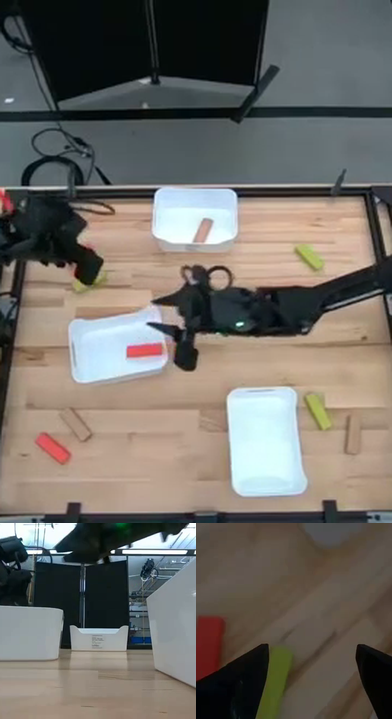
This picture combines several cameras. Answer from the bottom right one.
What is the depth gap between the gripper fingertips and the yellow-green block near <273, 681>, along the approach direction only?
6.6 cm
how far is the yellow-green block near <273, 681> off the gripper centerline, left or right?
left 3.8 cm
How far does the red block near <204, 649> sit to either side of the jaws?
left 10.8 cm
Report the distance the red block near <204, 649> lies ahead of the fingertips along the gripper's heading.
6.5 cm
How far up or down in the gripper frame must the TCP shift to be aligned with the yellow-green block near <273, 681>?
down 7.3 cm
